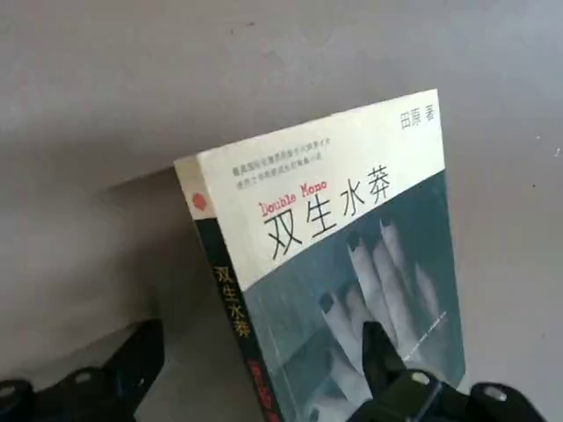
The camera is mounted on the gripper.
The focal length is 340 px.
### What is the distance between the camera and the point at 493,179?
Close to 27.2 cm.

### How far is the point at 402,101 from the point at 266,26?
8.0 cm

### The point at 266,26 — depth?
It's 15.6 cm away.

